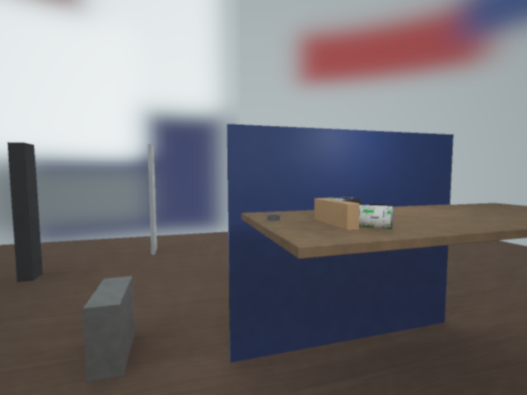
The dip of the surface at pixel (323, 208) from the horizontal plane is 90°.
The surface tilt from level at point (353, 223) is 90°.
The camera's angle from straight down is 86°.
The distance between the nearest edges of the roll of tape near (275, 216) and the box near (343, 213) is 137 mm.
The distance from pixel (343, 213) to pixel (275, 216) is 279 mm.
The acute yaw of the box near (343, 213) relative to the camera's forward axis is 16°.
